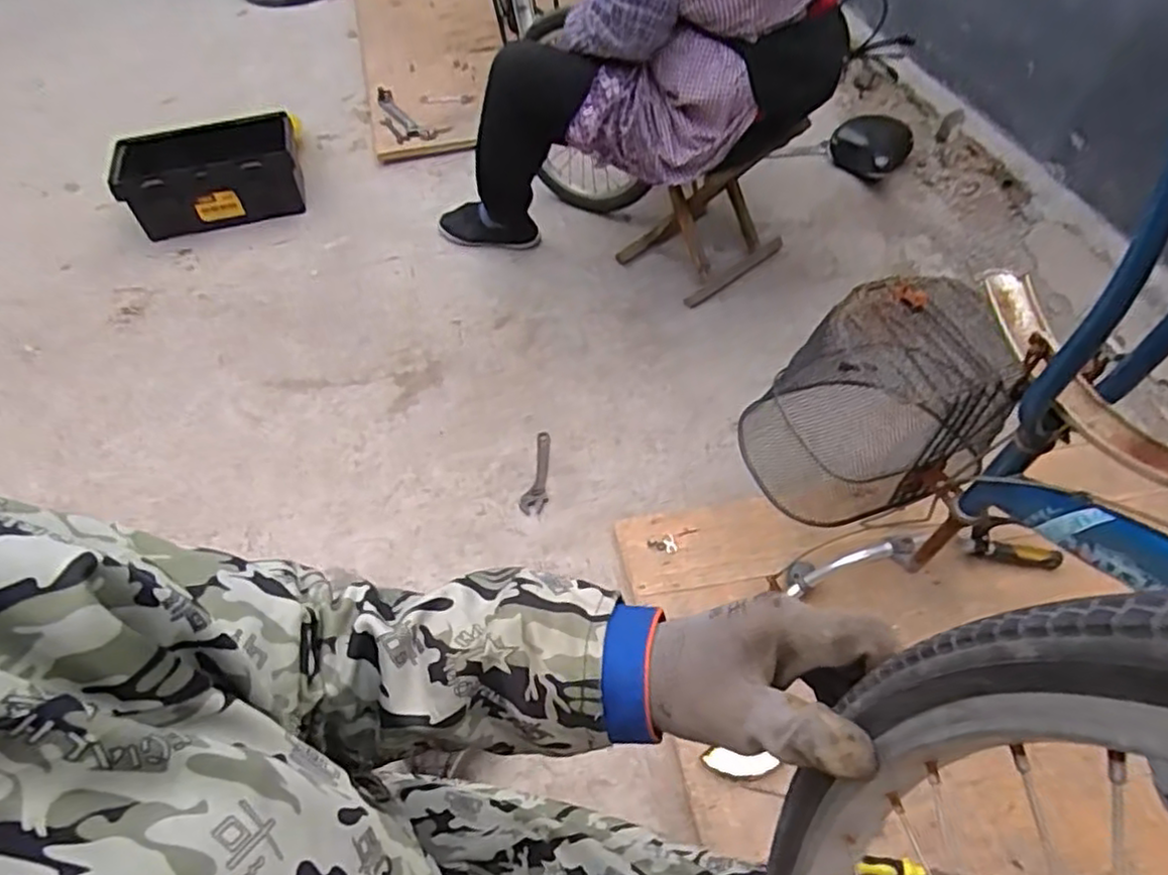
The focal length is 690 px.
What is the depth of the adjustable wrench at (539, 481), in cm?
130.3
